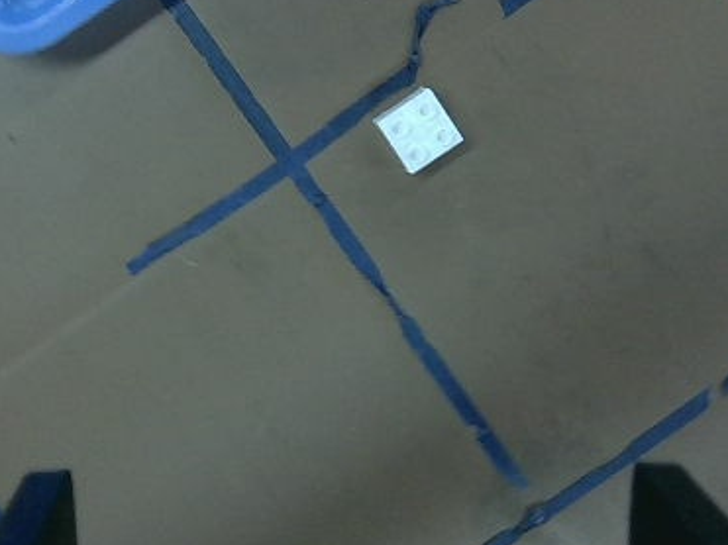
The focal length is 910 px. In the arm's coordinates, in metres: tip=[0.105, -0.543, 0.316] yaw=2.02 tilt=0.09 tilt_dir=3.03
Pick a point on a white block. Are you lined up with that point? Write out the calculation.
White block: at (418, 126)
Spot straight below the gripper: (278, 250)
Gap right in the picture ≈ 0.071 m
Gap up in the picture ≈ 0.064 m
Picture right, in the arm's axes = (cos(yaw), sin(yaw)) = (cos(2.02), sin(2.02)) = (-0.434, 0.901)
Picture up, in the arm's axes = (-sin(yaw), cos(yaw)) = (-0.901, -0.434)
Move = gap right * picture right + gap up * picture up = 0.071 * (-0.434, 0.901) + 0.064 * (-0.901, -0.434) = (-0.088, 0.036) m
New position = tip + move = (0.105, -0.543) + (-0.088, 0.036) = (0.017, -0.507) m
Length of the move = sqrt((-0.088)^2 + 0.036^2) = 0.095 m
Lined up (within 0.02 m)? 0.095 >= 0.02, so no
